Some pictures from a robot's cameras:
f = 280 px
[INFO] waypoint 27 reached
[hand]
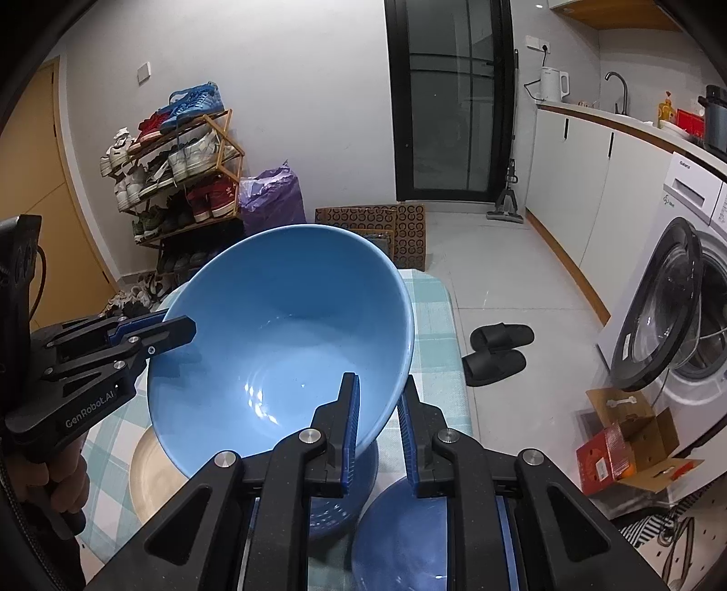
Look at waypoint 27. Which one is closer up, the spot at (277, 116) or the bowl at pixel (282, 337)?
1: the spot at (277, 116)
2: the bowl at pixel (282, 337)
2
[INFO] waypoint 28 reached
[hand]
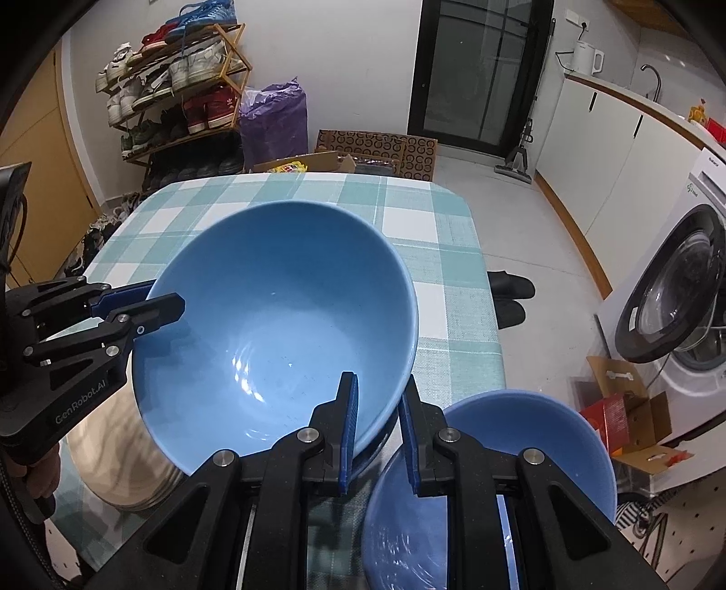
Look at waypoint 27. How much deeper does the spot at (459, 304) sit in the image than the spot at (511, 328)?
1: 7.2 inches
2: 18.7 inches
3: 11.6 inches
1
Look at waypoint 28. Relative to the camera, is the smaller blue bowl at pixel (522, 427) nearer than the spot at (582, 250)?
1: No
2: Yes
2
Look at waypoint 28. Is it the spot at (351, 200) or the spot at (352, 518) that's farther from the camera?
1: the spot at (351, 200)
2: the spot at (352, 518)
1
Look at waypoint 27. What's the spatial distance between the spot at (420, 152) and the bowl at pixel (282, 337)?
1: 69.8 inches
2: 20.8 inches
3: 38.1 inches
1
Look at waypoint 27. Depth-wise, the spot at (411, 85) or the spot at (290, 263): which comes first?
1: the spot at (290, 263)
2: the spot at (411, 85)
1
